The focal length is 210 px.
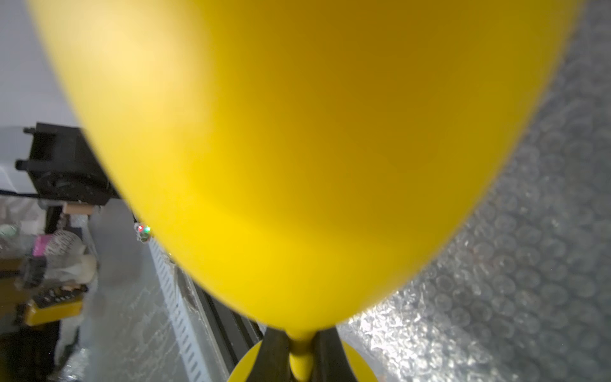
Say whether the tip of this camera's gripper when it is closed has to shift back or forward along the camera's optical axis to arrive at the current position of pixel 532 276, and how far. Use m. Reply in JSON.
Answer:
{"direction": "forward", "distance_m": 0.020}

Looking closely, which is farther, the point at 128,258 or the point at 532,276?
the point at 128,258

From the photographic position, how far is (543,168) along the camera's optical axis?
0.12m

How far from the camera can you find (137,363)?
0.34m

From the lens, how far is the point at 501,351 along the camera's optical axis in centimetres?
11.9

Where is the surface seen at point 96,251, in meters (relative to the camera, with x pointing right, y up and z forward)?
(-0.517, -0.144, 0.544)

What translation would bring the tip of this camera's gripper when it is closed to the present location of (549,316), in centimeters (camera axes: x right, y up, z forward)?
(12.9, -1.0, 1.5)

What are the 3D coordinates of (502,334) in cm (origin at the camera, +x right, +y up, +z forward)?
(11.4, -7.5, 11.9)

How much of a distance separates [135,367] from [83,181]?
11.15 inches

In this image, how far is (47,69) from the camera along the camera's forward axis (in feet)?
1.47

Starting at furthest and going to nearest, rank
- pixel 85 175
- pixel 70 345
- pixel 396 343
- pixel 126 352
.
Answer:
1. pixel 70 345
2. pixel 126 352
3. pixel 85 175
4. pixel 396 343

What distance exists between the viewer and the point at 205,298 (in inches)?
10.42

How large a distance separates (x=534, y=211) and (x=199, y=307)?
0.32m

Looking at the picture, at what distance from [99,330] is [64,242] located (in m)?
0.23

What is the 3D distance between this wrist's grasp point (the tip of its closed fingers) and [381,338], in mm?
95

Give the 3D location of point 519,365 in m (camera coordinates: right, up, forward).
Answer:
(0.118, -0.087, 0.114)

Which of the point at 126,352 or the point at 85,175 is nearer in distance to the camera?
the point at 85,175

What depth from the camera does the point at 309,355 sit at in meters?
0.07

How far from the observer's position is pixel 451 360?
0.13m

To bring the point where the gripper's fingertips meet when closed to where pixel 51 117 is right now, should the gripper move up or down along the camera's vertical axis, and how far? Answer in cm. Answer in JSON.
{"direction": "up", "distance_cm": 20.8}

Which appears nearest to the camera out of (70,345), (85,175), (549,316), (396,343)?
(549,316)

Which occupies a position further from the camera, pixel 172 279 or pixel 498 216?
pixel 172 279

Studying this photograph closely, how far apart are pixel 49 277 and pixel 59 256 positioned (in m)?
0.04

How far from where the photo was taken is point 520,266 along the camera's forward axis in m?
0.12

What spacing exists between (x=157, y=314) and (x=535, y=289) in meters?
0.42

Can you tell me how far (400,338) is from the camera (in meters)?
0.15

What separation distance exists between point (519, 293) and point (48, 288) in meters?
0.79
